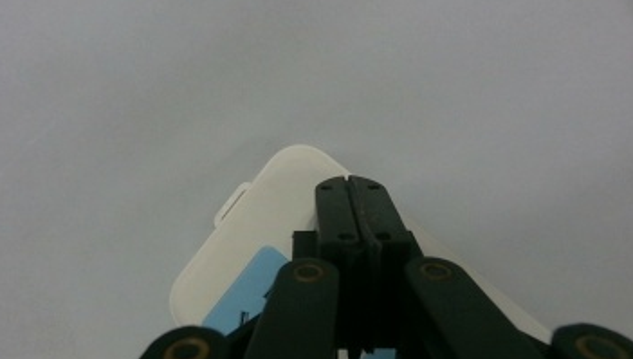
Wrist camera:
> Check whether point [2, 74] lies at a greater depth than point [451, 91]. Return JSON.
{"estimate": true}
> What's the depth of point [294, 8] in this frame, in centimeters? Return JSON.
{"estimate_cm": 15}
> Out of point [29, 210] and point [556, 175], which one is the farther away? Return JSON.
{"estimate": "point [29, 210]"}
